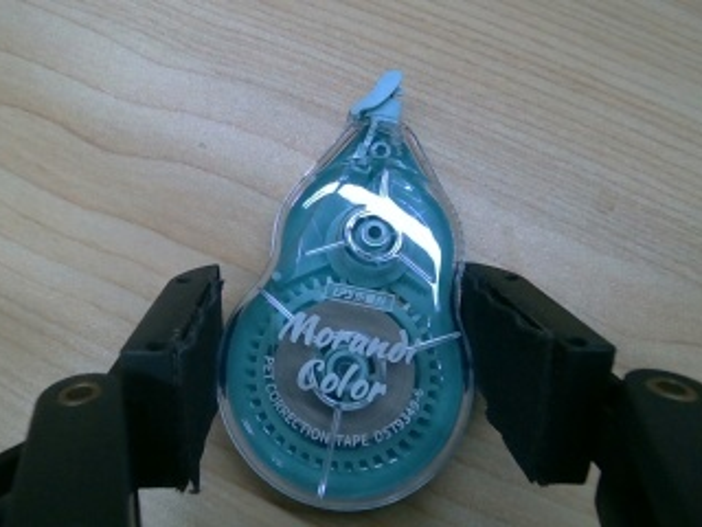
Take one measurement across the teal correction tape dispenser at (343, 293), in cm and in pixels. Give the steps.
Physical size ≈ 3.9 cm
Opposite edges: (241, 303), (460, 282)
Apparent size = √((460 − 241)² + (303 − 282)²) = 220 px
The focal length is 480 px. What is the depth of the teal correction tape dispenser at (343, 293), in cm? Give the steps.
Distance = focal length × physical size / apparent size = 480 × 3.9 / 220 = 8.5 cm
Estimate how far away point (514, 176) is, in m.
0.118
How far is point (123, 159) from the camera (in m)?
0.120
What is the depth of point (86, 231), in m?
0.115
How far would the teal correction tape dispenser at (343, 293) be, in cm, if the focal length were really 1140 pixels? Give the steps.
Distance = focal length × physical size / apparent size = 1140 × 3.9 / 220 = 20.2 cm
